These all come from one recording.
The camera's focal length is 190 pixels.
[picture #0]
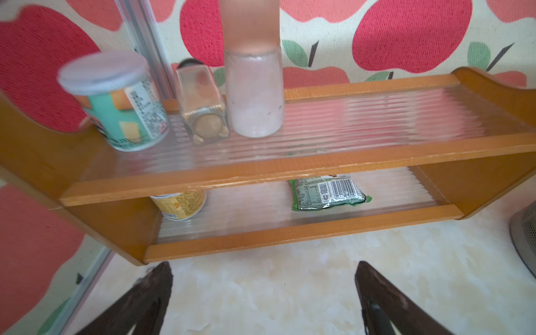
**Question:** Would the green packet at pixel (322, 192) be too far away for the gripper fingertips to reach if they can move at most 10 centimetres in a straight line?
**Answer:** yes

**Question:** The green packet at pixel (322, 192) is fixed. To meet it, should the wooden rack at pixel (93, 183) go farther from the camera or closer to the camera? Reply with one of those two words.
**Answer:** farther

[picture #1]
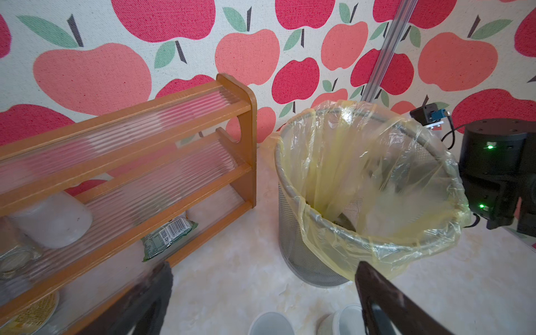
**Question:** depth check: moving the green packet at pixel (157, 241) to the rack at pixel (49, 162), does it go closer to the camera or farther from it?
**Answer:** closer

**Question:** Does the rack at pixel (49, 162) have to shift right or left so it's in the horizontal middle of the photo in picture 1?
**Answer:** right

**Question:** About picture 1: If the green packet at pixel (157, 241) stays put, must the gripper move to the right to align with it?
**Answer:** no

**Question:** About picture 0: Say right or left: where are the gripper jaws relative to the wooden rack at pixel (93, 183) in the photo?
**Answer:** right

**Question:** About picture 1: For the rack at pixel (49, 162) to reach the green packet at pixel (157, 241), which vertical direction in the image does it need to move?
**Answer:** down

